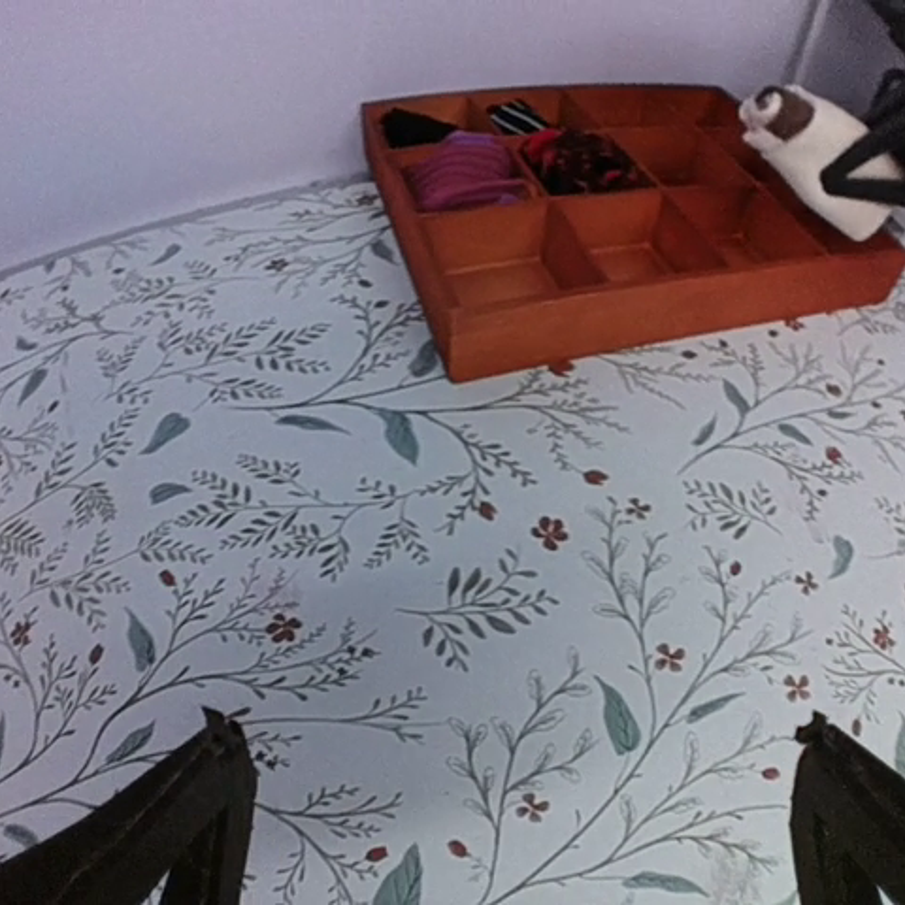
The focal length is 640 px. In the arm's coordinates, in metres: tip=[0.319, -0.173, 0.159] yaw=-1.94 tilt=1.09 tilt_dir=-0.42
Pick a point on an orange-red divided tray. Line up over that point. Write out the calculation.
Orange-red divided tray: pixel (506, 281)
Going straight down, the gripper lands at: (481, 821)
Gap right in the image ~ 0.005 m
Gap up in the image ~ 0.302 m
Image right, in the arm's axes = (cos(yaw), sin(yaw)) = (cos(-1.94), sin(-1.94)) = (-0.361, -0.933)
Image up, in the arm's axes = (-sin(yaw), cos(yaw)) = (0.933, -0.361)
Move = gap right * image right + gap up * image up = 0.005 * (-0.361, -0.933) + 0.302 * (0.933, -0.361) = (0.280, -0.114) m
New position = tip + move = (0.319, -0.173) + (0.280, -0.114) = (0.599, -0.287) m
Length of the move = sqrt(0.280**2 + (-0.114)**2) = 0.302 m
Already lined up (within 0.02 m)? 0.302 >= 0.02, so no
